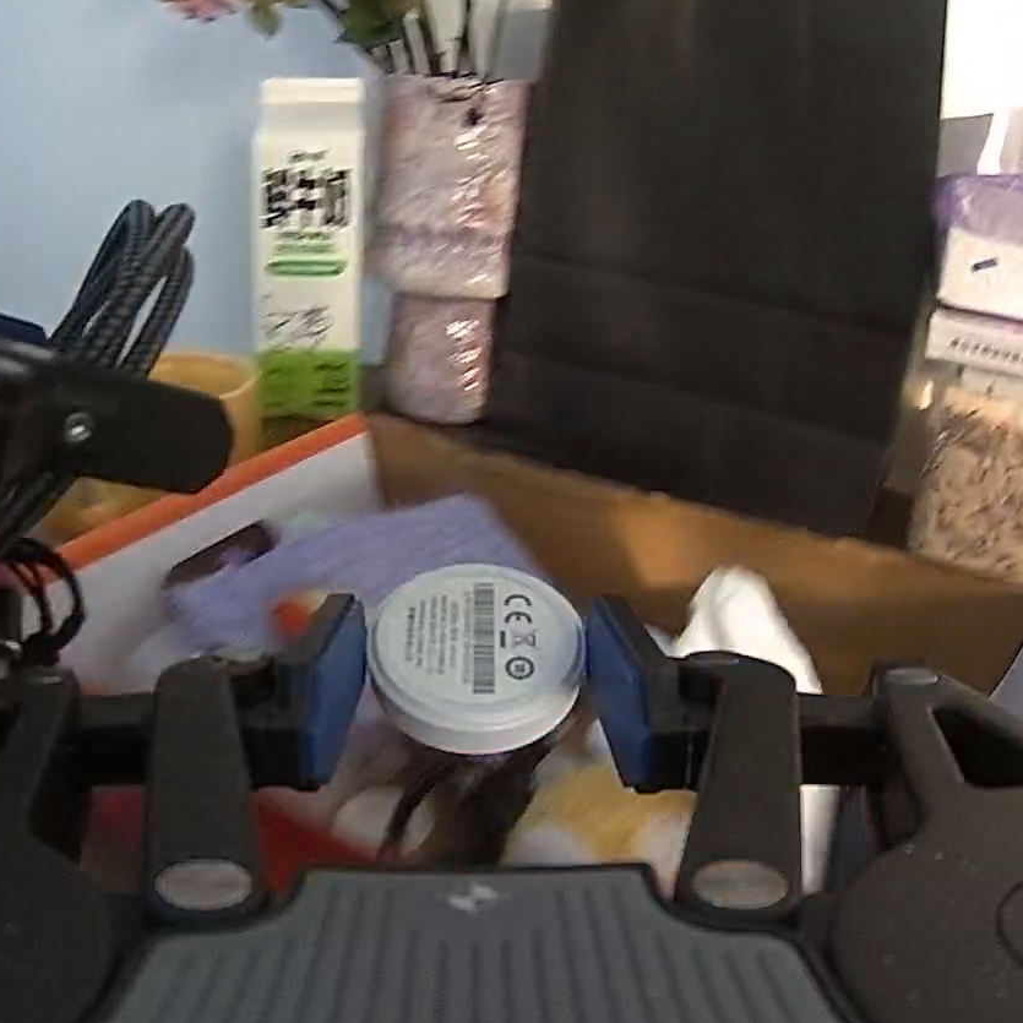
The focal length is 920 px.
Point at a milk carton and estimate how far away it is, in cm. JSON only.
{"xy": [314, 129], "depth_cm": 57.5}
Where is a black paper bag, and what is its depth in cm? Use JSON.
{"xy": [729, 162], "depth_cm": 50.0}
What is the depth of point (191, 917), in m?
0.05
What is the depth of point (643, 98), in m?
0.52
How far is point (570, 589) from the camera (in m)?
0.40
